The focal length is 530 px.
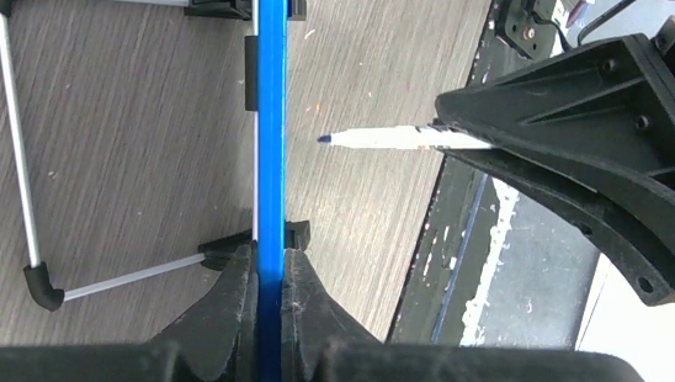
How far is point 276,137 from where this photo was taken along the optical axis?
0.353 feet

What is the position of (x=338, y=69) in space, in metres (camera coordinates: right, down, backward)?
(-0.001, -0.084, -0.370)

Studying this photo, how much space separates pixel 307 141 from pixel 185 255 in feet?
0.370

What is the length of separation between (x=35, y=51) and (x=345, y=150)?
21.6 cm

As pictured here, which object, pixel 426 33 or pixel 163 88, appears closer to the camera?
pixel 163 88

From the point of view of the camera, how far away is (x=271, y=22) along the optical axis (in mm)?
102

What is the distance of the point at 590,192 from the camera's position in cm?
23.8

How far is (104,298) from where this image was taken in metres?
0.281

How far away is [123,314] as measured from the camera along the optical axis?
0.291 m

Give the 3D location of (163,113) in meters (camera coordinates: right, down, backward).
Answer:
(-0.097, -0.043, -0.287)

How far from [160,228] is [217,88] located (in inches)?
3.48

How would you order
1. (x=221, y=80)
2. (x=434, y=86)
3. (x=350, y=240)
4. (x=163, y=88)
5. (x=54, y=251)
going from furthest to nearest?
1. (x=434, y=86)
2. (x=350, y=240)
3. (x=221, y=80)
4. (x=163, y=88)
5. (x=54, y=251)

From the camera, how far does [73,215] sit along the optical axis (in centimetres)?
26.2

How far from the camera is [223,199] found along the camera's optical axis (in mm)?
324

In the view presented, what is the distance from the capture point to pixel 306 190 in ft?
1.214

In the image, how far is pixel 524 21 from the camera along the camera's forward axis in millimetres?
504

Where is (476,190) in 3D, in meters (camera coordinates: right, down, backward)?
(0.126, -0.001, -0.511)

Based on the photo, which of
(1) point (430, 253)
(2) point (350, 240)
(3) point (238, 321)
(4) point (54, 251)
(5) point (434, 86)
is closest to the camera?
(3) point (238, 321)

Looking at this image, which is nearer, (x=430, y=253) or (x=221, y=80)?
(x=221, y=80)

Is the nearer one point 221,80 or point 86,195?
point 86,195

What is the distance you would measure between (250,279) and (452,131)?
15.2cm

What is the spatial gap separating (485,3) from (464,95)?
270 mm

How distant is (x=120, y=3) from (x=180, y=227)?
0.418 feet
